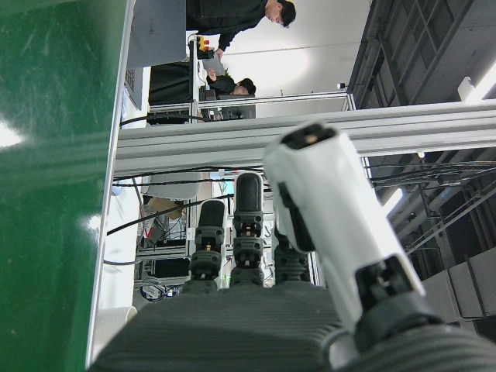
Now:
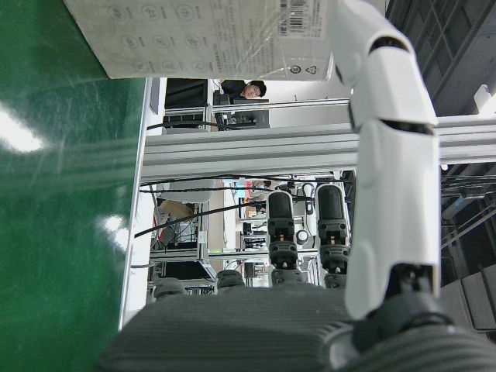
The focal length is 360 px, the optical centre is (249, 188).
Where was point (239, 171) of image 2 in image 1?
[220, 163]
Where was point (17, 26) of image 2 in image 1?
out of view
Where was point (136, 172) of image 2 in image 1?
[113, 163]
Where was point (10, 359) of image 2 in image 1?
out of view
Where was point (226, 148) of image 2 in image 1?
[207, 140]
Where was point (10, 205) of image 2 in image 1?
out of view
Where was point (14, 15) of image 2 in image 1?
out of view
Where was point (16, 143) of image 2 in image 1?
out of view
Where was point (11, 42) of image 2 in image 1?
out of view
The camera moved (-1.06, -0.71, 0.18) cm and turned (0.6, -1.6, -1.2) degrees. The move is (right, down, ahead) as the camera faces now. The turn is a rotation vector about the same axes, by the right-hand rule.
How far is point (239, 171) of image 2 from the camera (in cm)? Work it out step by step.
Match in image 1: (220, 163)
Lens distortion: small
Without the rotation = (220, 163) rotated by (-0.6, 1.6, 1.2) degrees = (231, 166)
Shift in x = 231 − 239 = -8 px, too small to triangulate
Depth by eye ≈ 47.5 cm
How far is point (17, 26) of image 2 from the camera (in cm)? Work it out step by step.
Match in image 1: out of view, so can't triangulate
Depth by eye ≈ 16.9 cm
